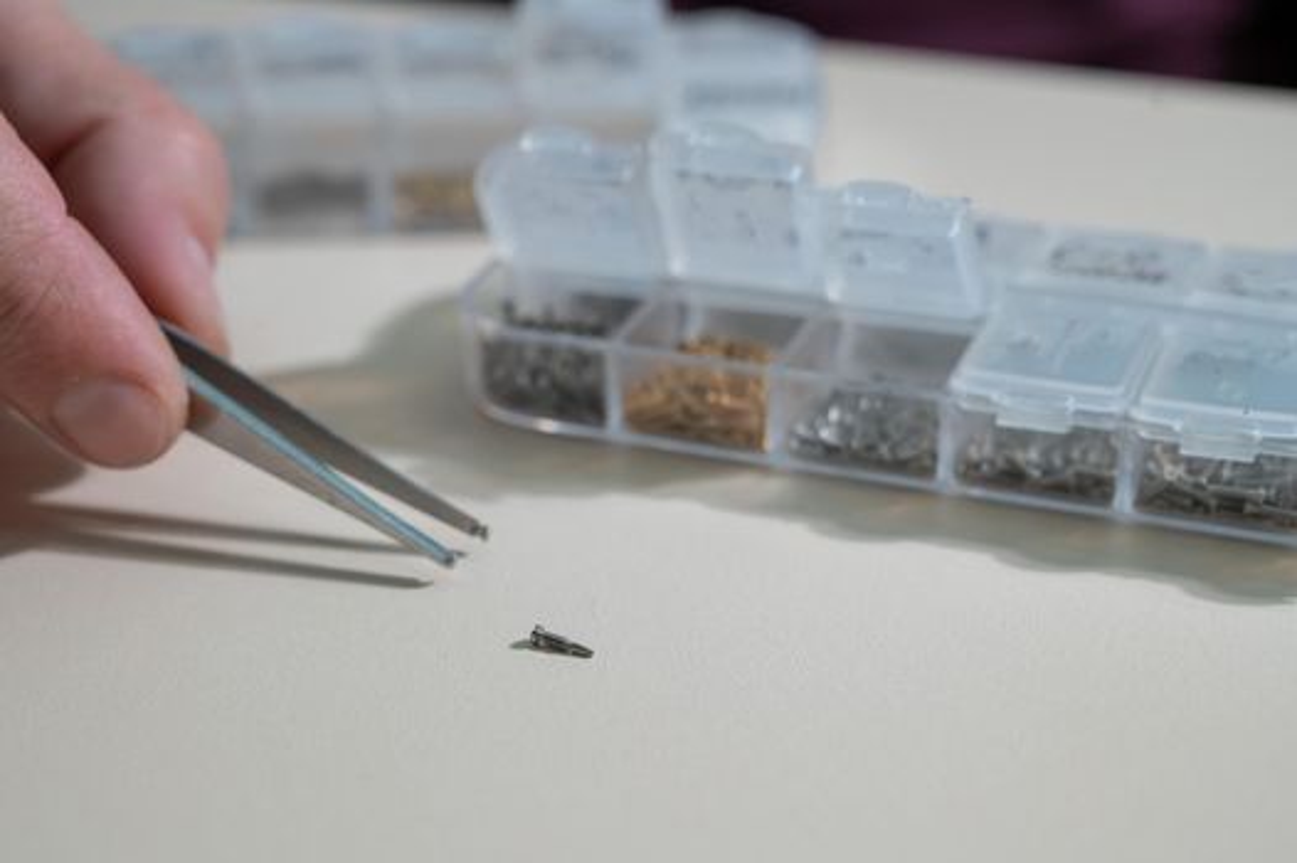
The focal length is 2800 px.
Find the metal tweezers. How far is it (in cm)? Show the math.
Position in the image: (304, 449)
Opposite edges: (159, 321), (462, 553)
Span in pixels = sqrt((462 - 159)**2 + (553 - 321)**2) = 382 px
True span ~ 4.4 cm
Distance from the camera = focal length * true span / span in pixels = 2800 * 4.4 / 382 = 32.3 cm
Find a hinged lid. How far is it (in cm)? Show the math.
Position in the image: (1056, 361)
Opposite edges: (953, 378), (1155, 346)
Span in pixels = sqrt((1155 - 953)**2 + (378 - 346)**2) = 205 px
True span ~ 2.4 cm
Distance from the camera = focal length * true span / span in pixels = 2800 * 2.4 / 205 = 32.8 cm
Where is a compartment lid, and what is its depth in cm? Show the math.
Position in the image: (1115, 267)
Opposite edges: (1009, 274), (1204, 267)
Span in pixels = sqrt((1204 - 1009)**2 + (274 - 267)**2) = 195 px
True span ~ 2.4 cm
Distance from the camera = focal length * true span / span in pixels = 2800 * 2.4 / 195 = 34.5 cm
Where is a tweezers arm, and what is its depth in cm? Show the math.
Position in the image: (316, 435)
Opposite edges: (161, 324), (484, 538)
Span in pixels = sqrt((484 - 161)**2 + (538 - 324)**2) = 387 px
True span ~ 4.6 cm
Distance from the camera = focal length * true span / span in pixels = 2800 * 4.6 / 387 = 33.3 cm
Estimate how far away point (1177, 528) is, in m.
0.328
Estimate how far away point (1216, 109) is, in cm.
44.7
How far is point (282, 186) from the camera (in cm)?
41.1
